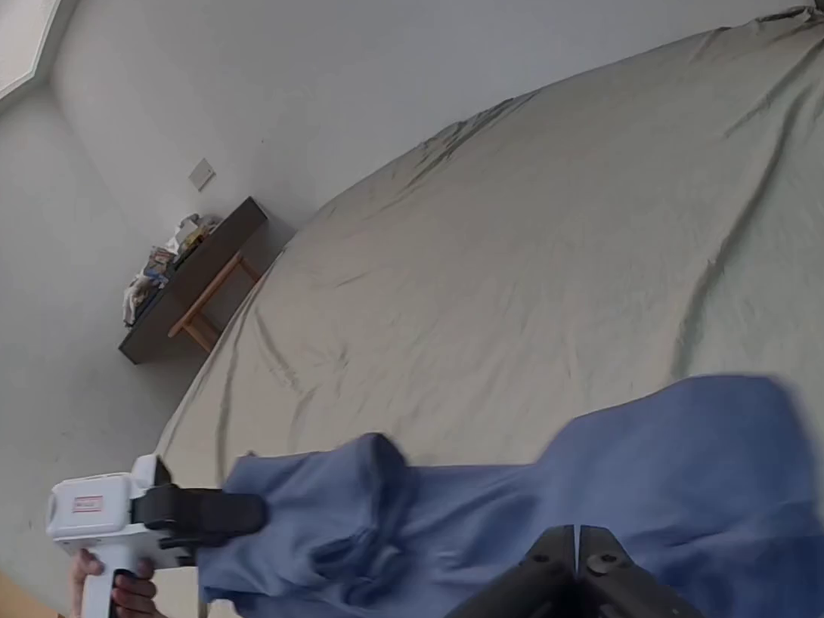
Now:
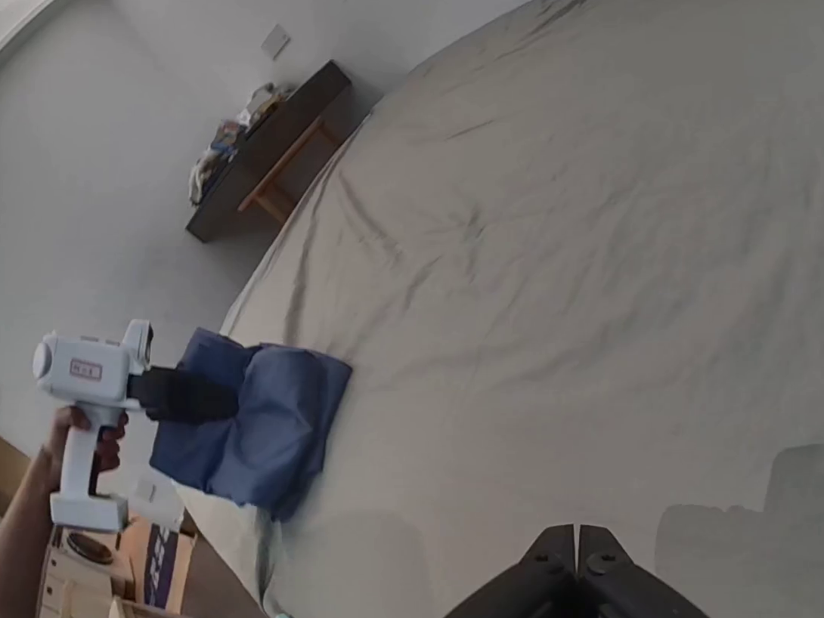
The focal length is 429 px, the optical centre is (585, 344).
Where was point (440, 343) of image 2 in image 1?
[318, 441]
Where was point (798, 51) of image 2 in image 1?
[565, 202]
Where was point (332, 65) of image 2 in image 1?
[251, 201]
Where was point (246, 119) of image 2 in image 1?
[174, 248]
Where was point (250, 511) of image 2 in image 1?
[193, 574]
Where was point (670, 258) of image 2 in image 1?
[442, 375]
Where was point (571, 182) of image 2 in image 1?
[402, 326]
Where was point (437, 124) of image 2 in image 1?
[330, 272]
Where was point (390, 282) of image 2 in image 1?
[290, 402]
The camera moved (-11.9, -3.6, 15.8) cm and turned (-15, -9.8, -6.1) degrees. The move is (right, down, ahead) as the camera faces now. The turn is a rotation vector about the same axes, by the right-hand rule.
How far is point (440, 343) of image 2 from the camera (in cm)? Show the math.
In image 1: (318, 441)
Lens distortion: too large to triangulate
Depth ~ 32.0 cm
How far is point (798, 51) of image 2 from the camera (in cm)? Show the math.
In image 1: (565, 202)
Lens distortion: too large to triangulate
Depth ~ 32.2 cm
